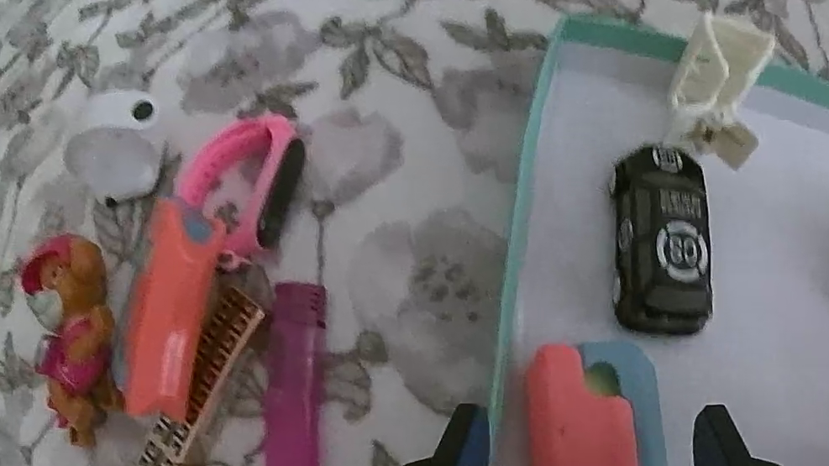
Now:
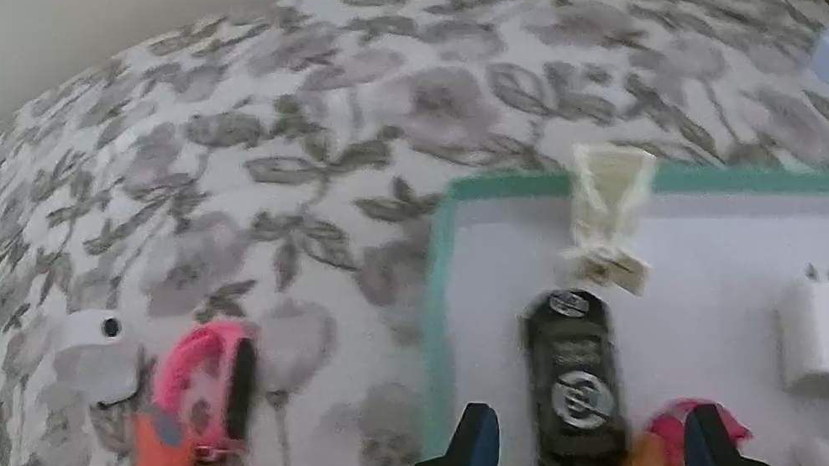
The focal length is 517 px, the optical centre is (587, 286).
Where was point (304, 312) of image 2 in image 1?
[367, 124]
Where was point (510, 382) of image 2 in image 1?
[595, 228]
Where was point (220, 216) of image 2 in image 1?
[285, 15]
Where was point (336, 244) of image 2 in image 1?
[414, 61]
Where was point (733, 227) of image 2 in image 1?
[818, 140]
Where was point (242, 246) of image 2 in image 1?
[305, 49]
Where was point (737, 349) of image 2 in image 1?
[808, 254]
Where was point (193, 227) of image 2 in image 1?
[251, 24]
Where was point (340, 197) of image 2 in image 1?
[425, 16]
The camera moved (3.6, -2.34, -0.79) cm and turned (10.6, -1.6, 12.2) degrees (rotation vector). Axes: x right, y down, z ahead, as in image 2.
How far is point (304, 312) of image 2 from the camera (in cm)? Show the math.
Same point in image 1: (367, 124)
Lens distortion: too large to triangulate
Depth by eye ≈ 21.2 cm
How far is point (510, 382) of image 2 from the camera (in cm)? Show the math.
Same point in image 1: (595, 228)
Lens distortion: small
Corrected for the turn = (595, 228) rotated by (-10.6, 1.6, -12.2) degrees = (607, 321)
Parallax in x = 607 − 510 = 97 px
Pixels from centre = 607 − 587 = 20 px
Depth = (focal length × move right − pixels from centre × move ahead) ÷ parallax = (517 × 3.6 − 20 × (-0.79)) ÷ 97 = (1861.2 − (-15.8)) ÷ 97 = 1877 ÷ 97 = 19.4 cm
